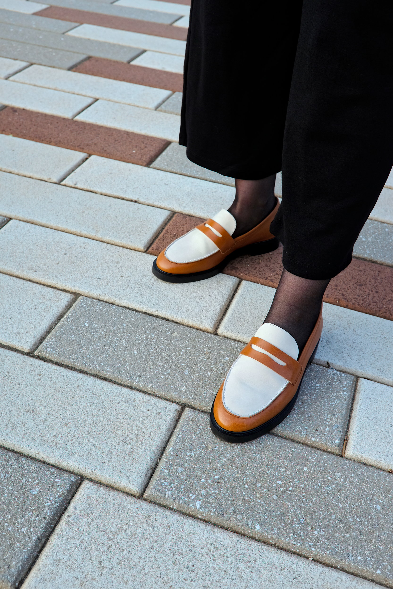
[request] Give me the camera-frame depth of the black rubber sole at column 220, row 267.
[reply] 110.3 centimetres
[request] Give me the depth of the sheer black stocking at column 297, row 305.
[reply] 91.6 centimetres
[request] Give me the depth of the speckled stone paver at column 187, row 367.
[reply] 95.6 centimetres
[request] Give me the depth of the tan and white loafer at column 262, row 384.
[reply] 89.3 centimetres
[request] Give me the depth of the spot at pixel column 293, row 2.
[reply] 88.0 centimetres
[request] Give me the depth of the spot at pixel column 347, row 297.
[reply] 108.8 centimetres
